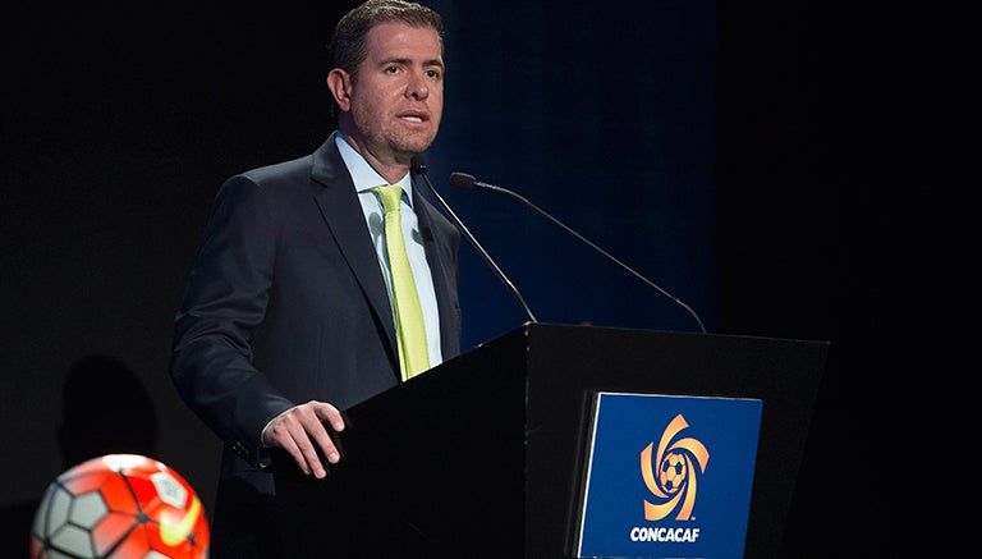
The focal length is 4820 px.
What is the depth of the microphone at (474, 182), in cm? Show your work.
Opposite edges: (451, 172), (705, 323)
Actual size parallel to the image plane: about 39.8 cm
Apparent size = sqrt((705 - 451)^2 + (323 - 172)^2) = 295 px
Distance = focal length * actual size / apparent size = 4820 * 39.8 / 295 = 650.3 cm
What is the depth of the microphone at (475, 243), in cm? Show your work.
Opposite edges: (415, 161), (535, 323)
Actual size parallel to the image plane: about 27.2 cm
Apparent size = sqrt((535 - 415)^2 + (323 - 161)^2) = 202 px
Distance = focal length * actual size / apparent size = 4820 * 27.2 / 202 = 649.0 cm
